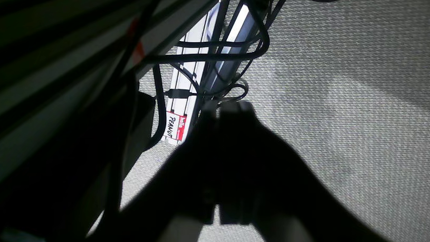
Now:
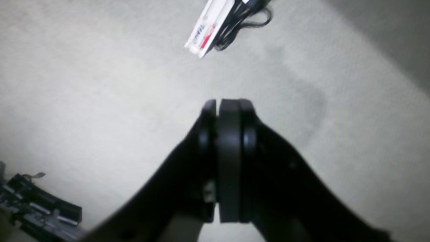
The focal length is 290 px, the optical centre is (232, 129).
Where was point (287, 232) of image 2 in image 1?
on the gripper
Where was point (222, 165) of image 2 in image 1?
on the gripper
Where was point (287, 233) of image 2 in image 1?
on the gripper
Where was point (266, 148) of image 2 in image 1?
on the gripper
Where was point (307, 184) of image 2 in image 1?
on the gripper
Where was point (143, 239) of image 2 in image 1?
on the gripper
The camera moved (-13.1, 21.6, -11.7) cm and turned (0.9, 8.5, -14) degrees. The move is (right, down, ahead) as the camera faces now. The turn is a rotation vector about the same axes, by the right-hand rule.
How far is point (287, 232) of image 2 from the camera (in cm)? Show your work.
Match in image 1: it moves with the camera, so can't triangulate
Estimated depth ≈ 7.2 cm
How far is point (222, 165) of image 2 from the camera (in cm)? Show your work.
Match in image 1: it moves with the camera, so can't triangulate
Estimated depth ≈ 9.2 cm
